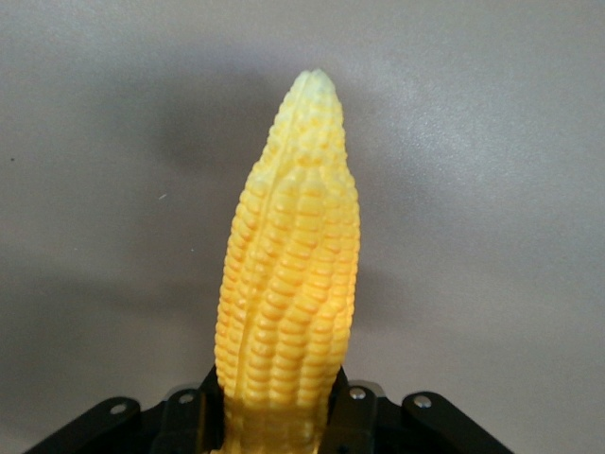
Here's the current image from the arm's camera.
camera to the corn seen at [292, 274] distance pls
Answer:
105 mm.
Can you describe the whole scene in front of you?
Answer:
A yellow ear of corn stands upright in the middle of the view, with a paler tip at the top. Black gripper parts with visible metal fasteners are on either side of its base. Behind it is a plain grey surface with soft shadows.
Which one is more in the foreground, pixel [572, 36] or pixel [371, 345]?
Answer:
Pixel [572, 36].
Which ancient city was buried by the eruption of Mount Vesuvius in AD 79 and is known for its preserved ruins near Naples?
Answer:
Pompeii
camera to pixel [423, 308] longer than camera to pixel [312, 113]? (Y/N)
Answer:
Y.
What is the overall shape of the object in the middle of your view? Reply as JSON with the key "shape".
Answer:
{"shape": "elongated and tapered"}
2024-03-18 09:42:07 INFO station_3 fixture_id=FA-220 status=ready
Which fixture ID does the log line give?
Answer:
FA-220
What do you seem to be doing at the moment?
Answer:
I seem to be gripping a yellow ear of corn between my black fingers.
